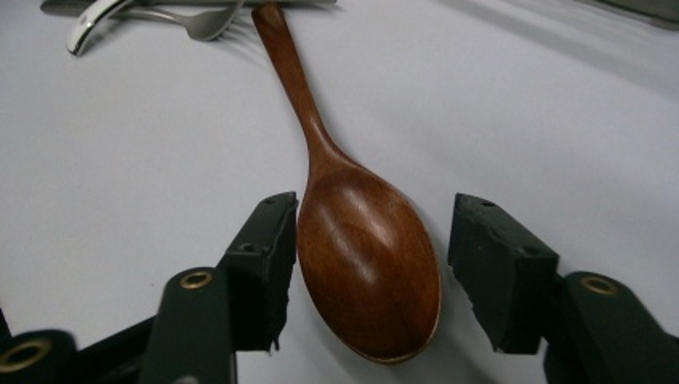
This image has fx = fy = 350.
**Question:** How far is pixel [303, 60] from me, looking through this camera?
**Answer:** 16.9 centimeters

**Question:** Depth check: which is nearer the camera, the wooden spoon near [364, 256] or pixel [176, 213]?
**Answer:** The wooden spoon near [364, 256]

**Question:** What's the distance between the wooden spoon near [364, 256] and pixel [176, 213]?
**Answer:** 9.4 centimeters

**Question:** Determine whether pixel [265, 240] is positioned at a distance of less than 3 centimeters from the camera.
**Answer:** No

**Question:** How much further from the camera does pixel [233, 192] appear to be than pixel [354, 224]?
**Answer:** 5.2 centimeters

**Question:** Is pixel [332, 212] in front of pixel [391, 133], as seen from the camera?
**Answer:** Yes

